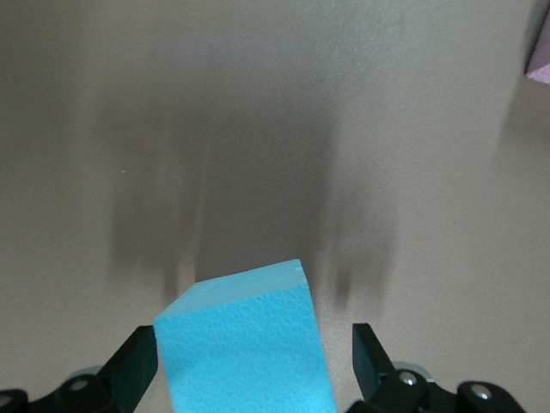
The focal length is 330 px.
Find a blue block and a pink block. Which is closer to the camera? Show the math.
Blue block: at (239, 340), depth ≈ 11.7 cm
Pink block: at (535, 73), depth ≈ 17.5 cm
Comparison: 11.7 < 17.5
Closer to the camera: blue block
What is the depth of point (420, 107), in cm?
17.9
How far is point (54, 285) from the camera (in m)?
0.18
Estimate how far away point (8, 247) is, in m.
0.18
